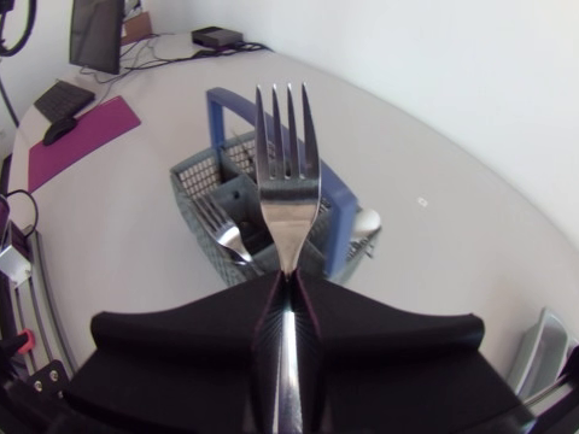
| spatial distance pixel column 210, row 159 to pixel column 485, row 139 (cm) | 62.3 |
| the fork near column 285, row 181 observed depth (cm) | 11.0 |
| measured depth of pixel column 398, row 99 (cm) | 65.9 |
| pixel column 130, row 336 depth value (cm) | 4.0 |
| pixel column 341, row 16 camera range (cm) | 61.5 |
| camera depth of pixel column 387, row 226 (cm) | 42.9 |
